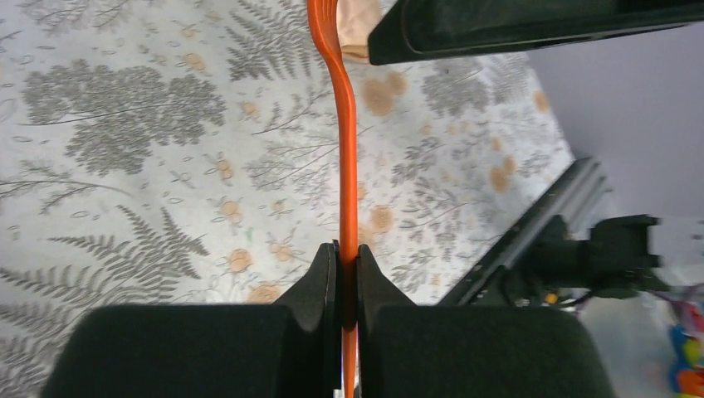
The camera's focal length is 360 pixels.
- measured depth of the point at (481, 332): 3.3 centimetres.
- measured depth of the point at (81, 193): 24.3 centimetres.
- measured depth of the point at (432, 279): 40.1 centimetres.
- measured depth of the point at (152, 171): 26.9 centimetres.
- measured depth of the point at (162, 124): 28.0 centimetres.
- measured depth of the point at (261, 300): 29.5 centimetres.
